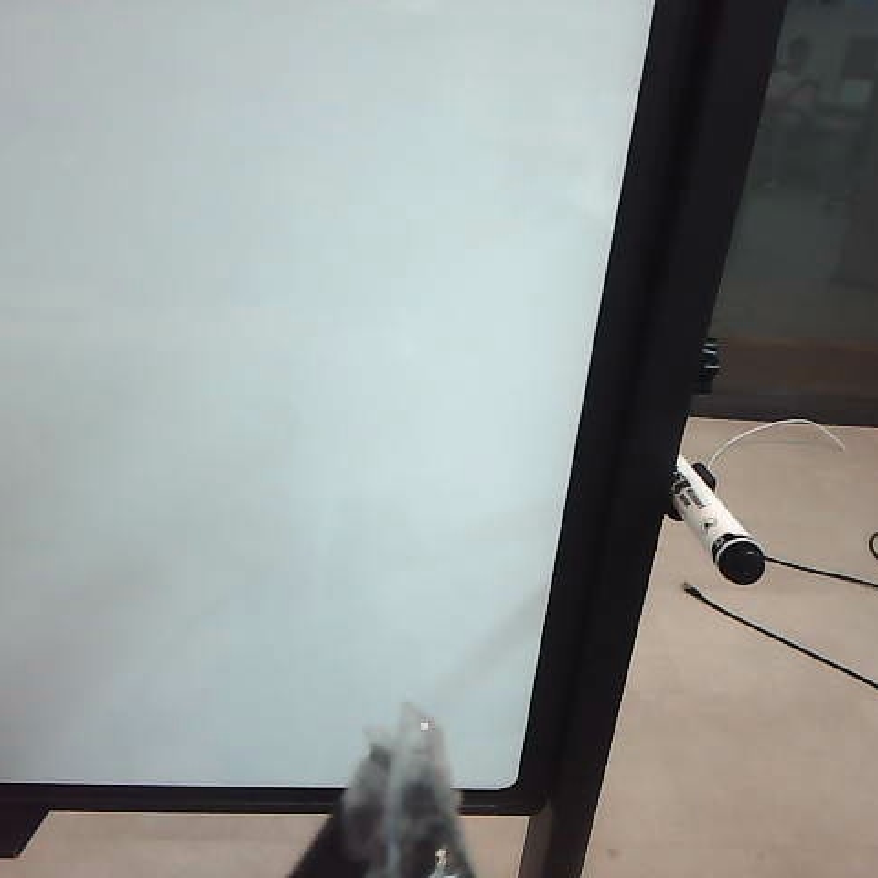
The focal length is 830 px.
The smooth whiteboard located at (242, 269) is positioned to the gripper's left.
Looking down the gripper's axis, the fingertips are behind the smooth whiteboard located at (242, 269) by 20 centimeters.
